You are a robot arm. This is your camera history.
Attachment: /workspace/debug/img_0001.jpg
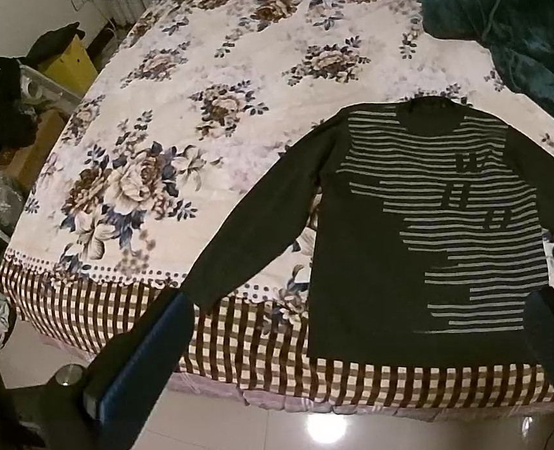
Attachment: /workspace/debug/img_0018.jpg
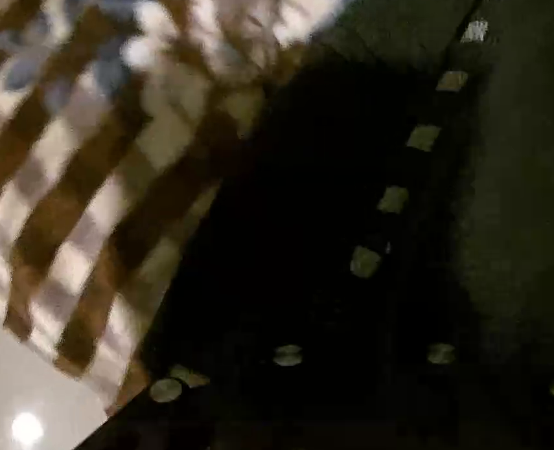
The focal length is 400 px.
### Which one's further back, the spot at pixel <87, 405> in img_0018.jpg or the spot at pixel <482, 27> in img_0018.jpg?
The more distant is the spot at pixel <87, 405> in img_0018.jpg.

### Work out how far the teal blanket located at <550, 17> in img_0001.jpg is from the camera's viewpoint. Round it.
75 cm.

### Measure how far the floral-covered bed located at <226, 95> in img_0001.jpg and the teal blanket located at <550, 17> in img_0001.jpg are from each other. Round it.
Looks like 90 cm.

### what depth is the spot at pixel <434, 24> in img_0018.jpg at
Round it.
About 11 cm from the camera.

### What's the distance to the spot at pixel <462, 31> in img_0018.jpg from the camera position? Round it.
The camera is 11 cm from the spot at pixel <462, 31> in img_0018.jpg.

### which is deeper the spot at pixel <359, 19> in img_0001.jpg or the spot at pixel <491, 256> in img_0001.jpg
It would be the spot at pixel <359, 19> in img_0001.jpg.

